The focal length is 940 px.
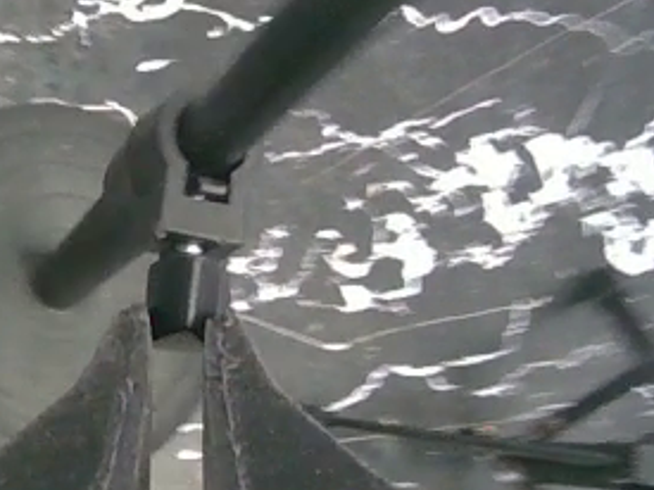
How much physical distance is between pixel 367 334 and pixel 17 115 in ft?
0.47

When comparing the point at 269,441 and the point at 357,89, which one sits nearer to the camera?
the point at 269,441

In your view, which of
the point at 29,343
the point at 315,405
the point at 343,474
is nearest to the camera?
the point at 343,474

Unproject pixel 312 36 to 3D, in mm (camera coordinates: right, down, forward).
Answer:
(-2, -27, 120)

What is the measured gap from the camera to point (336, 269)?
0.34 m

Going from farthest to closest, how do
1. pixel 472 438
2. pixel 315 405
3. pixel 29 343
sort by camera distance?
pixel 472 438 → pixel 315 405 → pixel 29 343

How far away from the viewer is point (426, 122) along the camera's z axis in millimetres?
367

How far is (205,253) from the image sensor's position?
0.15m

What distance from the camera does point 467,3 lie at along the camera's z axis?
0.39 meters

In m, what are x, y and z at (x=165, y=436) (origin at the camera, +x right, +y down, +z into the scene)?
(-0.016, 0.019, 0.093)

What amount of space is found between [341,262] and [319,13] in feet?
0.73

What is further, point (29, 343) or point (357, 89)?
point (357, 89)

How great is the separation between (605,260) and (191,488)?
346 mm

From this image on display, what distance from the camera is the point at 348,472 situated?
86mm

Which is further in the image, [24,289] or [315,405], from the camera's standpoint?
[315,405]

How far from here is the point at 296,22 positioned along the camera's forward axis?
0.399 feet

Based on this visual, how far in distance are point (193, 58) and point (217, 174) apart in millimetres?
180

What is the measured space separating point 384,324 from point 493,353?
0.161 ft

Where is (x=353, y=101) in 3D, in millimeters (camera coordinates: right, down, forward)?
(9, -54, 351)

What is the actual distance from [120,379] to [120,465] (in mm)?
25

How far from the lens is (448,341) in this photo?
357mm

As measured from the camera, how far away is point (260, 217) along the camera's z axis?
324mm

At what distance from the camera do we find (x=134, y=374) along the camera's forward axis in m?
0.11
